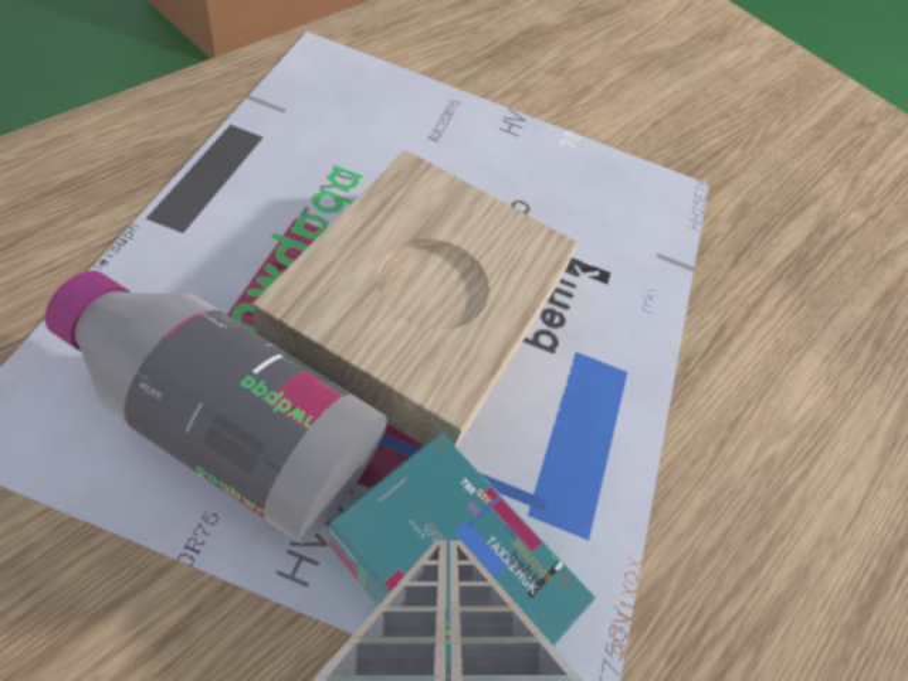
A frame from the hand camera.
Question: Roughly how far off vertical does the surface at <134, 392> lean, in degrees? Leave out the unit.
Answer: 40

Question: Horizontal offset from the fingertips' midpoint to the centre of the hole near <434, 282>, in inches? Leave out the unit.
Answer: 5.1

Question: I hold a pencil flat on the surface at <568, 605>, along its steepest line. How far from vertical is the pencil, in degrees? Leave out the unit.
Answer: 90

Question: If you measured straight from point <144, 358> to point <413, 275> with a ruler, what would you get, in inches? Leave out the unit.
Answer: 4.6

